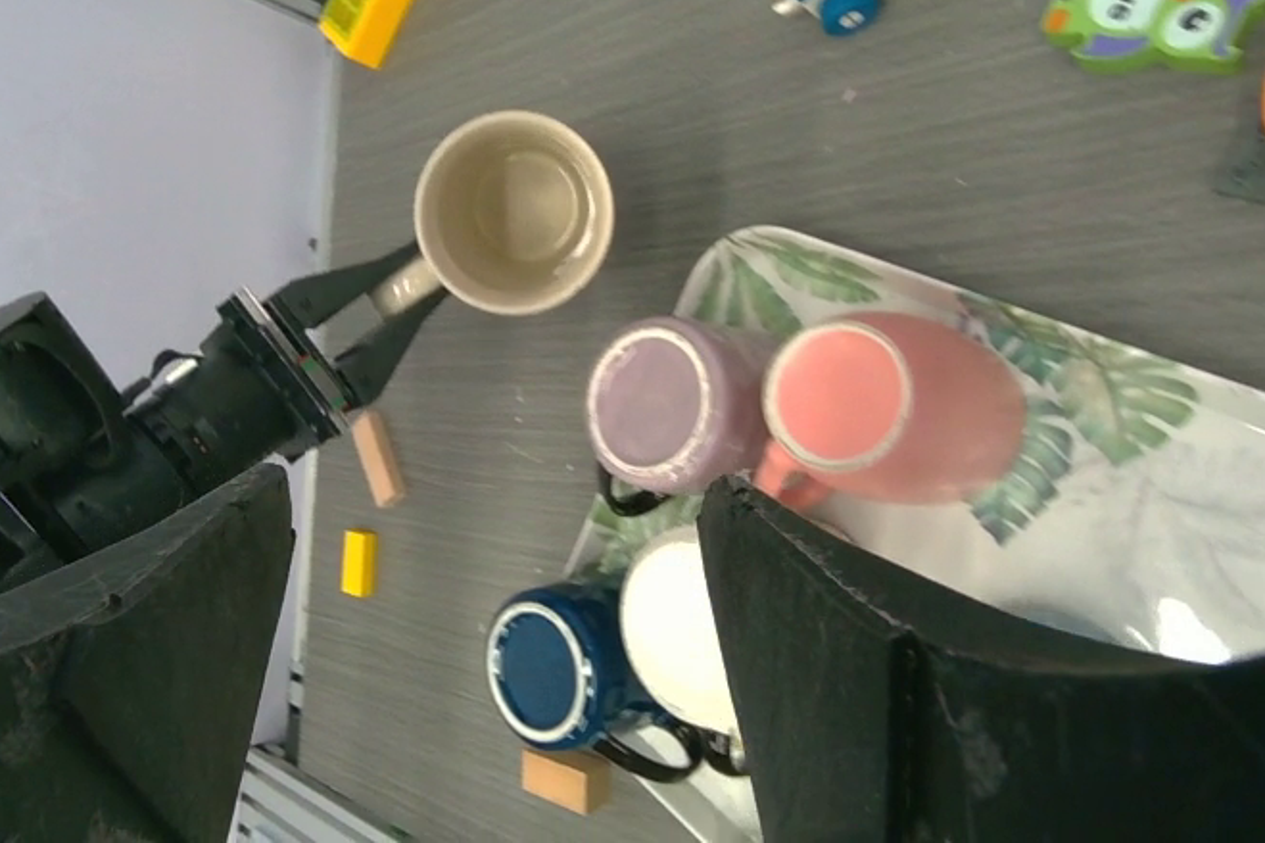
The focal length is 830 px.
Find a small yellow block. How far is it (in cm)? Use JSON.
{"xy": [359, 540], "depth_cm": 66.9}
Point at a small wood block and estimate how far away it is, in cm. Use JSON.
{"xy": [563, 776], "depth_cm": 49.3}
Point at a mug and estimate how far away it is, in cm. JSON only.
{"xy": [889, 396], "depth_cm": 29.5}
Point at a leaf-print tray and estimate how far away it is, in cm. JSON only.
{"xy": [1150, 534], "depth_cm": 32.2}
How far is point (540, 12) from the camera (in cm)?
58.2
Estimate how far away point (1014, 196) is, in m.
0.369
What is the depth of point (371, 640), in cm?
66.8
